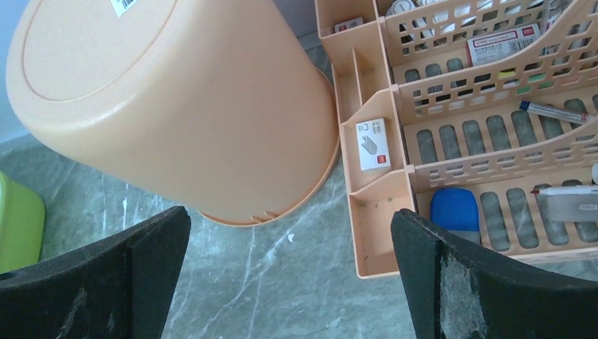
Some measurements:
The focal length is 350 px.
- the point at (510, 72) z-depth: 12.2 inches
- the point at (489, 108) z-depth: 14.3 inches
- the point at (101, 332) z-depth: 3.2 inches
- the point at (238, 68) z-depth: 9.3 inches
- the point at (14, 97) z-depth: 9.8 inches
